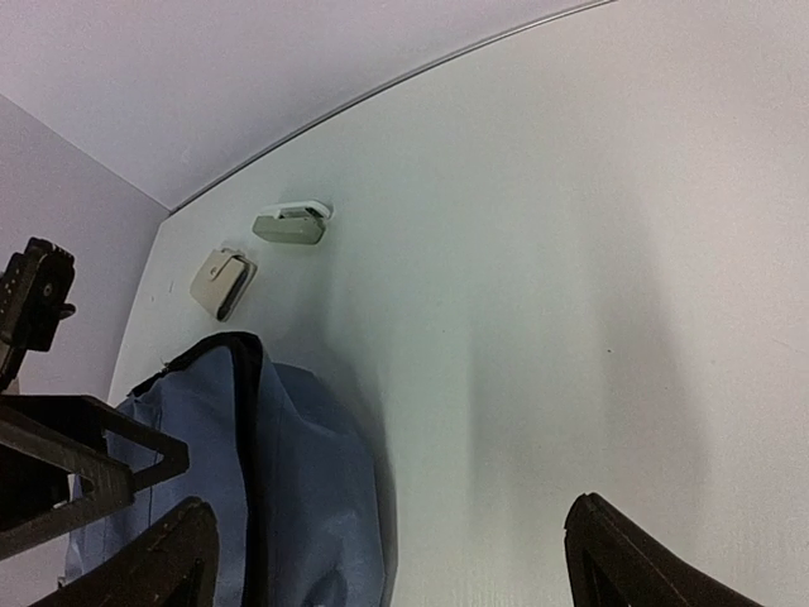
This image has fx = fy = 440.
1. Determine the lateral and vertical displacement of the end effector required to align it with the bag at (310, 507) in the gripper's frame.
Left: 4.8 centimeters, down: 10.7 centimeters.
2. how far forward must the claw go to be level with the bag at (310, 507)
~8.3 centimeters.
